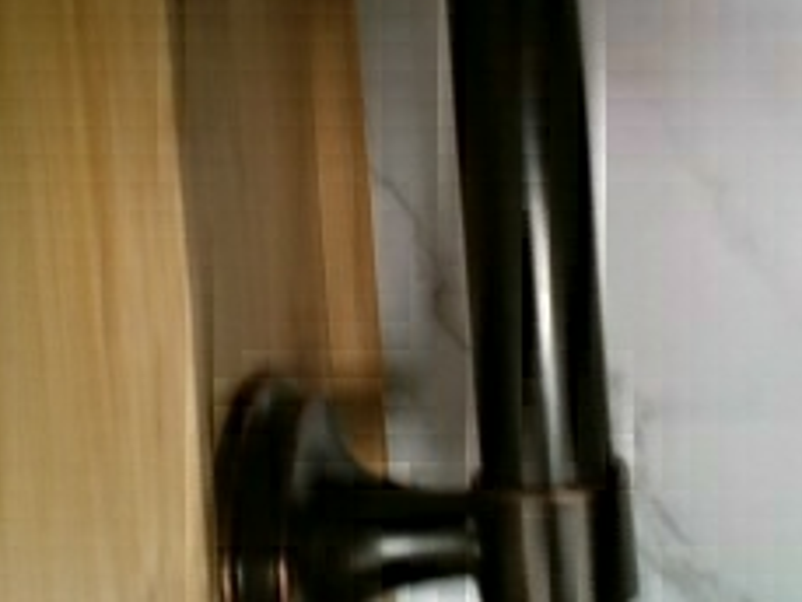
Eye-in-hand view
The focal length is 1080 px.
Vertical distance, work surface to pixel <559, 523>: 9.3 cm.
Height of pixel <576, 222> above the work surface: 8.7 cm.
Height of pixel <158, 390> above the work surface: 13.2 cm.
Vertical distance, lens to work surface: 25.6 cm.
